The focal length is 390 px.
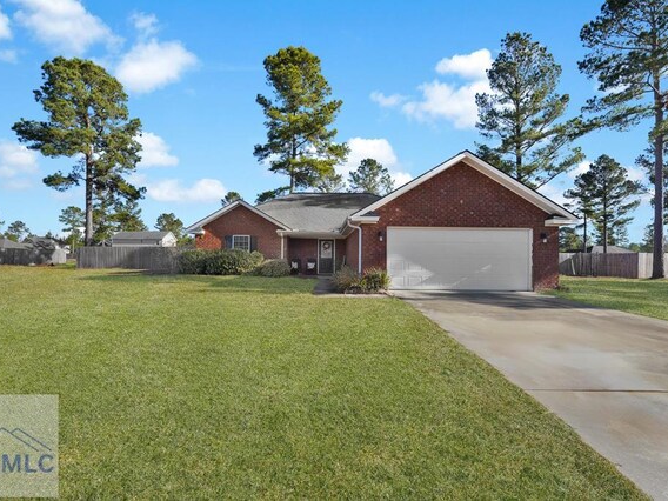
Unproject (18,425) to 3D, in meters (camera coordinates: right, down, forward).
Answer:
(-2.79, 1.54, 3.43)

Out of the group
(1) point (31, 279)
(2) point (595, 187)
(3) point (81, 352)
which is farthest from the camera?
(2) point (595, 187)

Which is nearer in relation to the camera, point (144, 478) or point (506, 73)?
point (144, 478)

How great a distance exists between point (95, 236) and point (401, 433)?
137ft

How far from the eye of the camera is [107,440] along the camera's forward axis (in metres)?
3.19

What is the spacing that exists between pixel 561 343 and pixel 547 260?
9.14 meters

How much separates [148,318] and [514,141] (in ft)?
90.2

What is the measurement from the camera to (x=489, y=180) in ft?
48.2

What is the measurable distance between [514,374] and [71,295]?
11366mm

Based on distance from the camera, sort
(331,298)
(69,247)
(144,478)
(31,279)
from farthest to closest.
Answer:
(69,247) > (31,279) > (331,298) > (144,478)

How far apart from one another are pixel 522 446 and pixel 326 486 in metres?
1.69

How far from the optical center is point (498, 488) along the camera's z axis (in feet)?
8.78

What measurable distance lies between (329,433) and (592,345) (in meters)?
5.31

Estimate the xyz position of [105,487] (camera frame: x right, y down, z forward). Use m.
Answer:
(-1.54, 1.59, 2.62)

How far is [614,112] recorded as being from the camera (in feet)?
73.3

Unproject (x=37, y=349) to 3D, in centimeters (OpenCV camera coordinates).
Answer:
(-423, 142, 554)

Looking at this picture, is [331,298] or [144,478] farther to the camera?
[331,298]

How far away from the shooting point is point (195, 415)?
3.64m

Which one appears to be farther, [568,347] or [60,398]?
[568,347]

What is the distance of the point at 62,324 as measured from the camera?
23.7ft

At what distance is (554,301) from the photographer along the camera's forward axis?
11718 millimetres

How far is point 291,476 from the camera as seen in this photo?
275 cm

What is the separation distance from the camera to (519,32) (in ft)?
88.3
